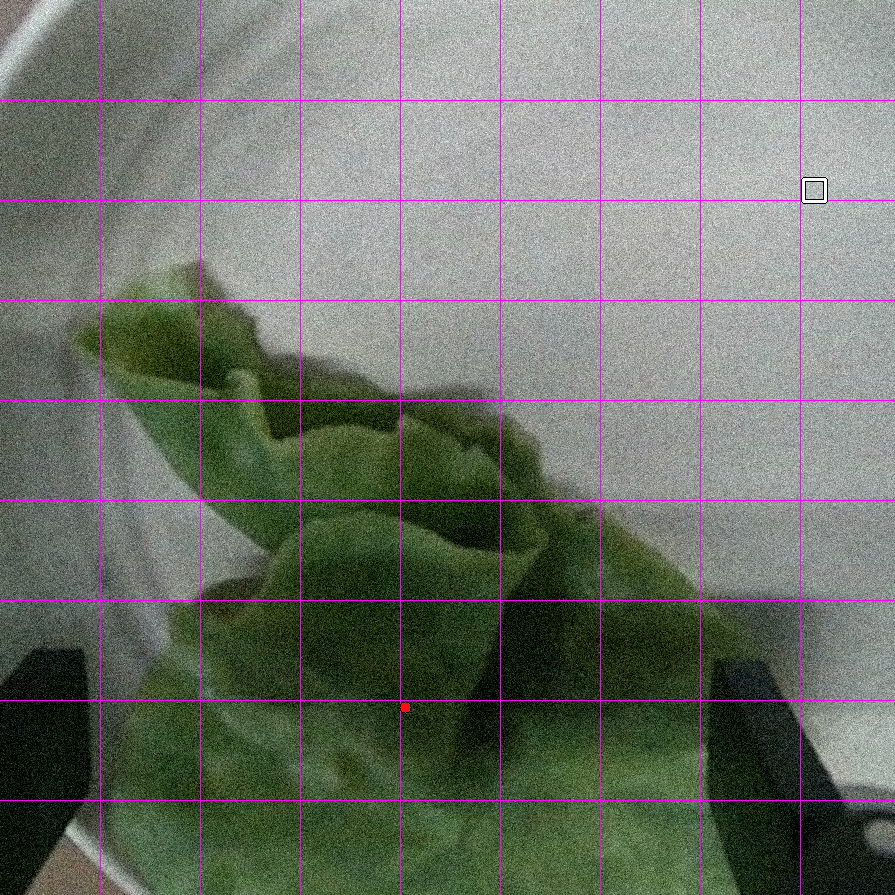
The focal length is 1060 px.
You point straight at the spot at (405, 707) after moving 0.002 metres right and 0.008 metres up.
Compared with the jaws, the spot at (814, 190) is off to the right.
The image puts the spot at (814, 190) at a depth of 0.130 metres.
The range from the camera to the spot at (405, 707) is 0.147 metres.
